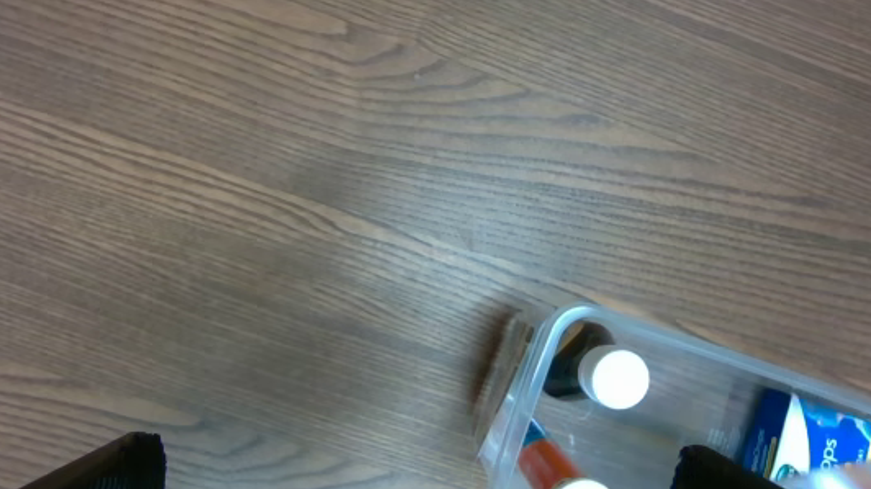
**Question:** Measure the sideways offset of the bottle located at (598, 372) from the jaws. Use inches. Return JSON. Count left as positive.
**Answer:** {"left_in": -3.5}

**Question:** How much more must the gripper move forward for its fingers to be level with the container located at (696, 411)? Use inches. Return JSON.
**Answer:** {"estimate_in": 9.3}

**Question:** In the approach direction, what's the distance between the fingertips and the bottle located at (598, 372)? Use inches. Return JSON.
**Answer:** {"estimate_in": 5.6}

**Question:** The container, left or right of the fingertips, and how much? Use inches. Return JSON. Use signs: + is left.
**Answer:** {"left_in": -8.1}

